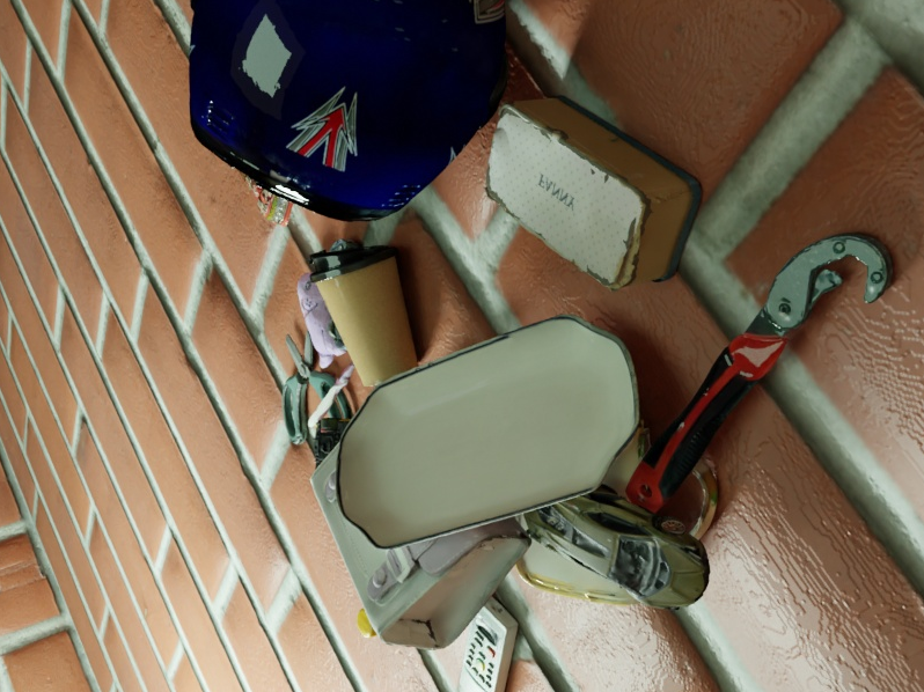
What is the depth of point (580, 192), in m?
0.76
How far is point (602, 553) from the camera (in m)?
0.79
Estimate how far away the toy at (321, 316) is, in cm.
120.9
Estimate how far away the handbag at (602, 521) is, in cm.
86.0
